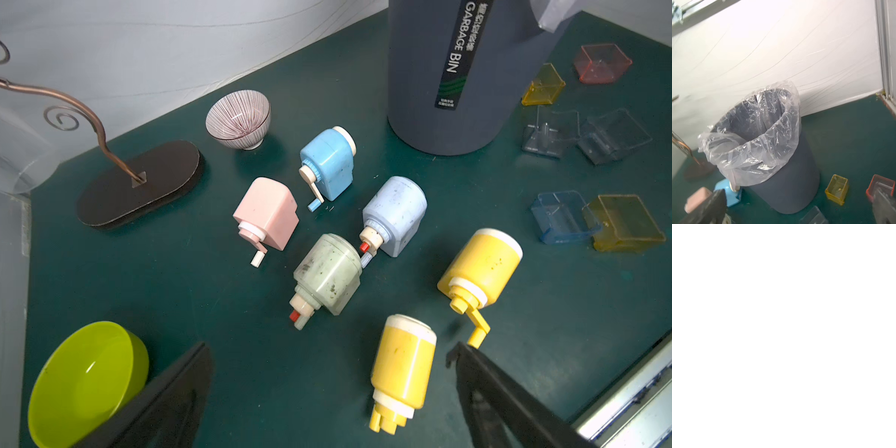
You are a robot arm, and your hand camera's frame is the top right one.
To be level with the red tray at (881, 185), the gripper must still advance 22.5 cm.
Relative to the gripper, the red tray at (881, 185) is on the right.
